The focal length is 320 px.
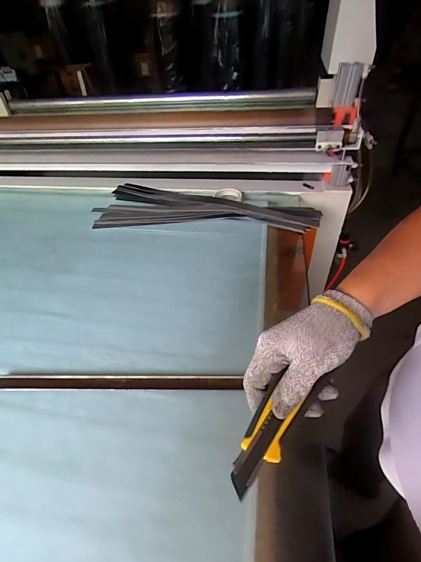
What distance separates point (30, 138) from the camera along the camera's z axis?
3.606ft

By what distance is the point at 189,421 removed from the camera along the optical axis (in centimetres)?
50.0

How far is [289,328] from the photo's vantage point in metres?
0.294

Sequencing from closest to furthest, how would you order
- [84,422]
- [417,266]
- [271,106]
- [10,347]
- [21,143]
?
1. [417,266]
2. [84,422]
3. [10,347]
4. [21,143]
5. [271,106]

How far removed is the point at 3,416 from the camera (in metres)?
0.528

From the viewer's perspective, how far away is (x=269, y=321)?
646mm

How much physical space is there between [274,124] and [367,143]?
280 millimetres

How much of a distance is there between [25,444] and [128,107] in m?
1.498

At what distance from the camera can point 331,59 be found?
2.971ft

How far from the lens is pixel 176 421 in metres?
0.501

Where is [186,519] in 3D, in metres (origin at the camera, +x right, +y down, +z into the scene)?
(-0.032, 0.313, 0.413)

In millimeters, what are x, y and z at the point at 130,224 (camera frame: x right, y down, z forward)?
(-242, -170, 944)

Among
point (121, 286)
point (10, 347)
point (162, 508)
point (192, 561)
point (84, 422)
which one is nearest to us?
point (192, 561)

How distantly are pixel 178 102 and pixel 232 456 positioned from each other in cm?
147.2

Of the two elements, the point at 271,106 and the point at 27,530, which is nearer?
the point at 27,530

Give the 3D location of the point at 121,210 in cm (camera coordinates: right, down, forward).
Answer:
(-28.9, -22.8, 100.7)

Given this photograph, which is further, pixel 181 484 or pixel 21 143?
pixel 21 143

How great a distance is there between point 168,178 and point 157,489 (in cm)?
95.4

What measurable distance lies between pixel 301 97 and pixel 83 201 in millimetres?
992

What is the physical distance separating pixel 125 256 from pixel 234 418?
0.509 meters

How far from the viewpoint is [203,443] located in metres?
0.477

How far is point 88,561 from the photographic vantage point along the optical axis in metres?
0.385

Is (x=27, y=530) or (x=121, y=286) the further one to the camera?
(x=121, y=286)
